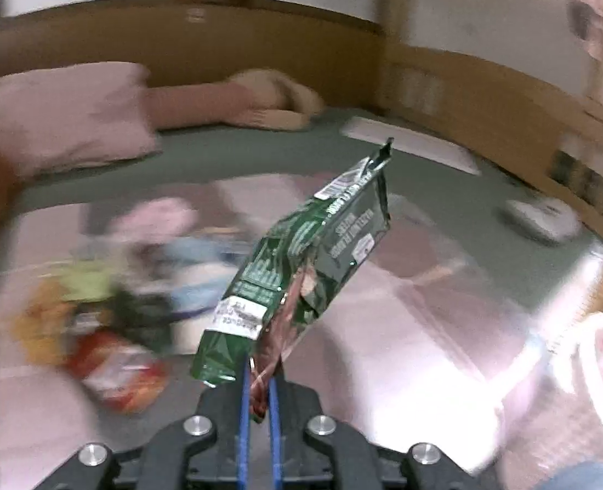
Report the point-to-point distance between the surface at (171, 171) and the spot at pixel (408, 274). In cm, please. Reply in plain English.
The distance of the surface at (171, 171) from the spot at pixel (408, 274) is about 54.2 centimeters.
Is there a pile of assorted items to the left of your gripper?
Yes, there is
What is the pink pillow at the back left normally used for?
Resting your head on
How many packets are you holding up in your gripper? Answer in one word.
One
